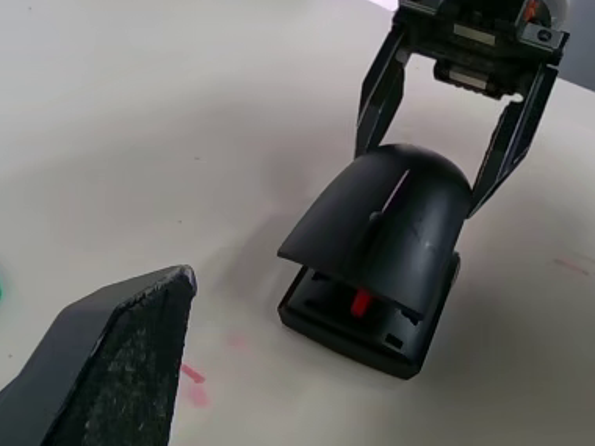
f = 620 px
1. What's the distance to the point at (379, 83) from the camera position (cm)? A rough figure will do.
The depth is 29cm.
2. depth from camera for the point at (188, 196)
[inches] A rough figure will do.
That's 12in.
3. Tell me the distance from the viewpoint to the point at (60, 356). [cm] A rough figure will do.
7cm.
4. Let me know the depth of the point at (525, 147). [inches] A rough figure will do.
The depth is 10in.
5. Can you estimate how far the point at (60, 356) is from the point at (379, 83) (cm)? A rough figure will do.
Roughly 25cm in a straight line.
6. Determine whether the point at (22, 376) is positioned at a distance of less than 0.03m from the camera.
No.
